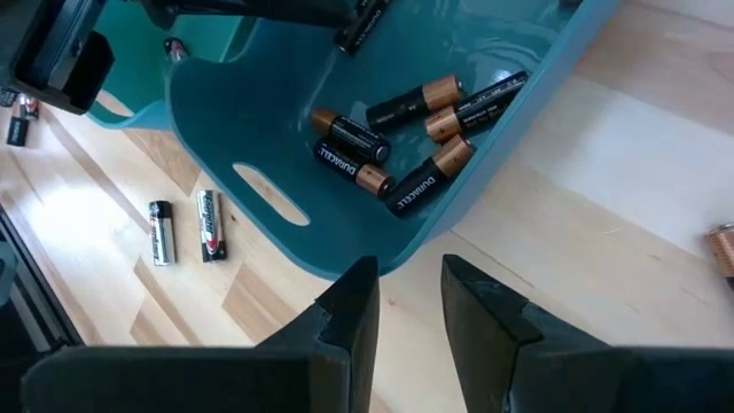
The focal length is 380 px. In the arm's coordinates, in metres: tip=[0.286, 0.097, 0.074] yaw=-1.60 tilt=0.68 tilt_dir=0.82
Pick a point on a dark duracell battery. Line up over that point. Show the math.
Dark duracell battery: at (483, 107)
Going straight down, the gripper lands at: (405, 273)
Offset right in the image: about 0.007 m
Offset up in the image: about 0.068 m
Image right, in the arm's axes = (cos(yaw), sin(yaw)) = (cos(-1.60), sin(-1.60)) = (-0.029, -1.000)
Image up, in the arm's axes = (-sin(yaw), cos(yaw)) = (1.000, -0.029)
Move = offset right * image right + offset up * image up = 0.007 * (-0.029, -1.000) + 0.068 * (1.000, -0.029) = (0.068, -0.009) m
Goal = tip + move = (0.286, 0.097) + (0.068, -0.009) = (0.354, 0.088) m
Length of the move = sqrt(0.068^2 + (-0.009)^2) = 0.069 m
Already lined up (within 0.02 m)? 0.069 >= 0.02, so no
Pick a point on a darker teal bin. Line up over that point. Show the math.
Darker teal bin: at (243, 101)
Going straight down, the gripper lands at: (405, 273)
Offset right in the image: about -0.108 m
Offset up in the image: about 0.081 m
Image right, in the arm's axes = (cos(yaw), sin(yaw)) = (cos(-1.60), sin(-1.60)) = (-0.029, -1.000)
Image up, in the arm's axes = (-sin(yaw), cos(yaw)) = (1.000, -0.029)
Move = offset right * image right + offset up * image up = -0.108 * (-0.029, -1.000) + 0.081 * (1.000, -0.029) = (0.084, 0.106) m
Goal = tip + move = (0.286, 0.097) + (0.084, 0.106) = (0.370, 0.203) m
Length of the move = sqrt(0.084^2 + 0.106^2) = 0.135 m
Already lined up (within 0.02 m)? 0.135 >= 0.02, so no
